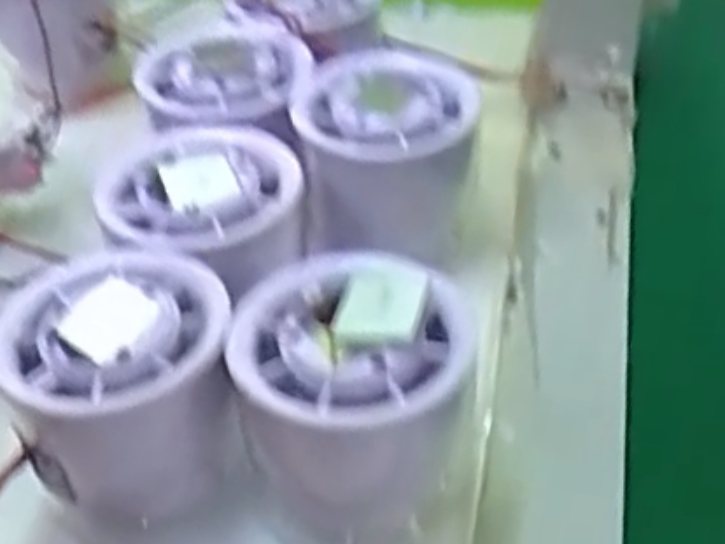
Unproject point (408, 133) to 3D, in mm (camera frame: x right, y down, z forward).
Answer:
(13, -40, 314)

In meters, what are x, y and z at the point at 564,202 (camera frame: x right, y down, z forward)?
(0.074, -0.026, 0.397)

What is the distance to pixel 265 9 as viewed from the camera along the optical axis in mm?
370

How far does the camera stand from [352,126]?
1.070ft

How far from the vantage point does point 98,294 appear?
10.46 inches

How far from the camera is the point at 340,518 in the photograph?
26.7cm

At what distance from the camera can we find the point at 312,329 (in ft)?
0.83

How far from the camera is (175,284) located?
0.892 ft

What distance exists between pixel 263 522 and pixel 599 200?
185 mm

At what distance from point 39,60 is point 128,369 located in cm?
23.1

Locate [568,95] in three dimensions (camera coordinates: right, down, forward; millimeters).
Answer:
(85, -73, 448)

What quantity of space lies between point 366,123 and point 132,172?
7.0 cm

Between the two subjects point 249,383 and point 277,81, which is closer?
point 249,383

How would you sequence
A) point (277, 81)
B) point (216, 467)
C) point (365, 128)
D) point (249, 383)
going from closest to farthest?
point (249, 383) < point (216, 467) < point (365, 128) < point (277, 81)

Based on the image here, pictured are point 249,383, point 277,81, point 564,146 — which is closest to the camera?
point 249,383

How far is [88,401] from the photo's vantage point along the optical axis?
24.2 centimetres

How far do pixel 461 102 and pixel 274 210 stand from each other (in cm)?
7.4

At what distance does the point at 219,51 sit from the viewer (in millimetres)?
353

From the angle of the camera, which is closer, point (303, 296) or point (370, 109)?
point (303, 296)

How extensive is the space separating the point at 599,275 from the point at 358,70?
107 mm

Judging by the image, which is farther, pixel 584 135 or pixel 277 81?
pixel 584 135

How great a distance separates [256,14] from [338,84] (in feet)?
0.17

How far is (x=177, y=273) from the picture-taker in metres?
0.28
